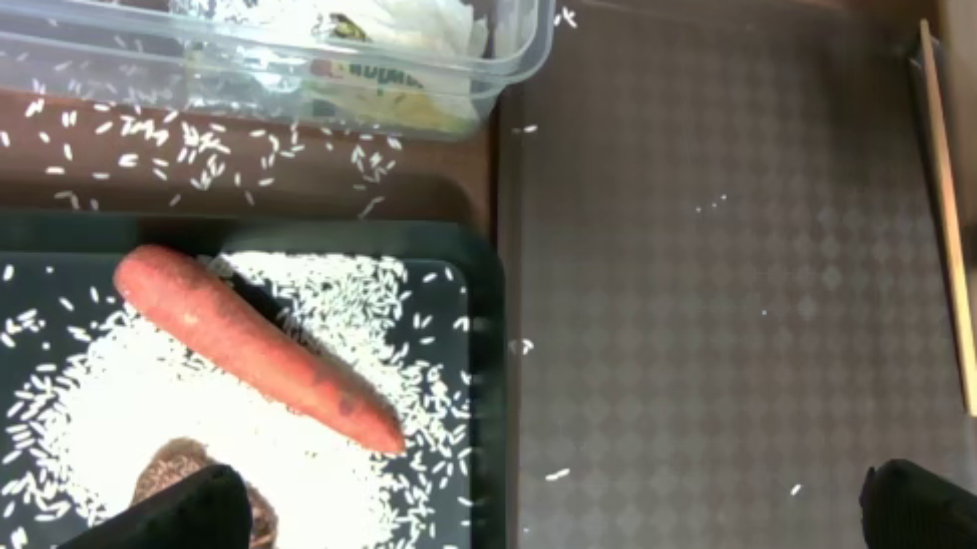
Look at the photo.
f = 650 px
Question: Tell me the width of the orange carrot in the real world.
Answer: That'd be about 2.4 cm.

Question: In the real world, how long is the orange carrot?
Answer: About 13.4 cm, I think.

